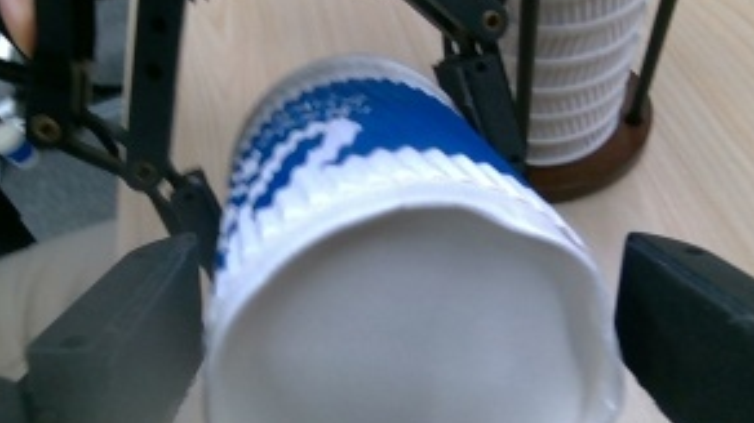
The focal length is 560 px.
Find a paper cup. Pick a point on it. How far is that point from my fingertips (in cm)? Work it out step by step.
Where the fingertips would meet: pixel (402, 263), depth ≈ 11.2 cm
Paper cup: pixel (414, 367), depth ≈ 8.7 cm
Ahead = object depth - fingertip depth = 8.7 - 11.2 = -2.5 cm
Right of the fingertips ≈ 0.0 cm
Down from the fingertips ≈ 1.5 cm
Total distance = sqrt(ahead^2 + right^2 + down^2) = sqrt((-2.5)^2 + 0.0^2 + 1.5^2) = 2.9 cm
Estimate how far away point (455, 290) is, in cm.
8.4
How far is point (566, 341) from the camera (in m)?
0.09
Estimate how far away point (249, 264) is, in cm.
7.8
